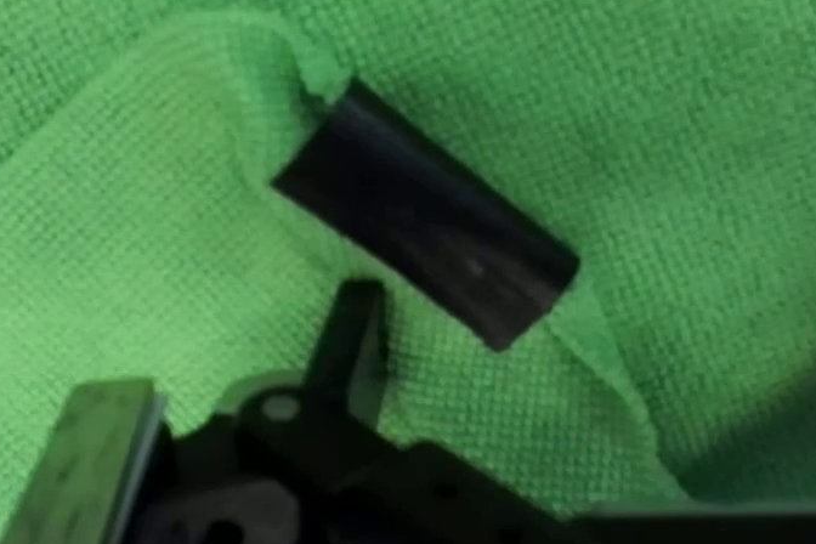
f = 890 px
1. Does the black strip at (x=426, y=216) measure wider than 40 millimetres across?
no
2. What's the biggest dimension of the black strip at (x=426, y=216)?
Around 48 millimetres long.
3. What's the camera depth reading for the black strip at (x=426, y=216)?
145 millimetres.
